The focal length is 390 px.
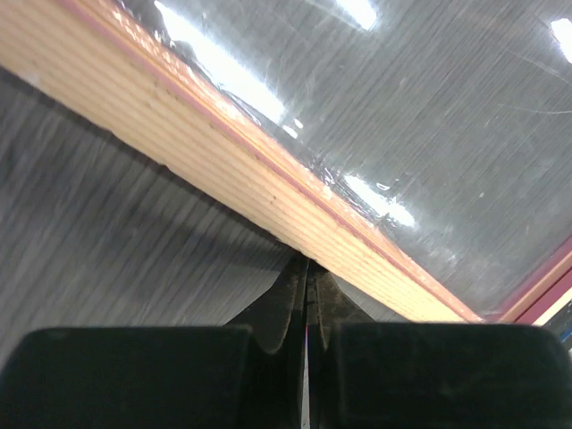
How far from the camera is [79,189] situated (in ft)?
0.342

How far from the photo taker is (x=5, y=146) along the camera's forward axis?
0.093 meters

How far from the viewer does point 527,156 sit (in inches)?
6.64

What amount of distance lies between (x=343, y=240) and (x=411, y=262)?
0.061m

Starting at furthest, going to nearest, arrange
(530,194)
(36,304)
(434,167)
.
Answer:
(530,194)
(434,167)
(36,304)

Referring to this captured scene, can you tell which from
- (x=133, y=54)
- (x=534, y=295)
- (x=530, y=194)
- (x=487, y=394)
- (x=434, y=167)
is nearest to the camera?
(x=487, y=394)

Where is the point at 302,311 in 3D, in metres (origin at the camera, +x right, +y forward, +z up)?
(0.004, 0.095, -0.024)

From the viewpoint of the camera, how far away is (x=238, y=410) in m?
0.034

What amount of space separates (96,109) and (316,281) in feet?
0.236

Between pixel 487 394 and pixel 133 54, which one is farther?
pixel 133 54

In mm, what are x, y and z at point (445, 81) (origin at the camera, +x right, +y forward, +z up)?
(55, 130, 46)

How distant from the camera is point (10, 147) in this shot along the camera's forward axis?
0.093m

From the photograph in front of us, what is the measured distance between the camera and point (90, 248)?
11.4 centimetres

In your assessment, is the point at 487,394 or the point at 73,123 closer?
the point at 487,394

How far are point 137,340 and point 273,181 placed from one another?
0.267 ft

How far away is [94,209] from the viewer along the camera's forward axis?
4.27 inches

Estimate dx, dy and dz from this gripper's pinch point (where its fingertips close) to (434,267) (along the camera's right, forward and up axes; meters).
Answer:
(0.066, 0.037, -0.007)

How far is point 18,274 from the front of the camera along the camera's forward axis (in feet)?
0.362

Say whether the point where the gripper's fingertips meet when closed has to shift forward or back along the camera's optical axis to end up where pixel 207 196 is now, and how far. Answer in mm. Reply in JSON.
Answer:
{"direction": "back", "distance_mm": 30}

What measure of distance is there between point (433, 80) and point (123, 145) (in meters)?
0.099

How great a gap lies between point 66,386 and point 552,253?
26.8cm

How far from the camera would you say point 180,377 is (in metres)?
0.031

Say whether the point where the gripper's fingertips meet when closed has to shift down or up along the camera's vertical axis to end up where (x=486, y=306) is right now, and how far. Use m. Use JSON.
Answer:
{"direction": "down", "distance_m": 0.038}

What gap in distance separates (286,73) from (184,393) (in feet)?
0.310

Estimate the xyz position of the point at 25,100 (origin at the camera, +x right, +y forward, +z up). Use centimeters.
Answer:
(-5.8, 9.0, 2.5)

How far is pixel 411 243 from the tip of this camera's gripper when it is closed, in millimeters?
53

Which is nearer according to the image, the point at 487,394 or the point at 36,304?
the point at 487,394
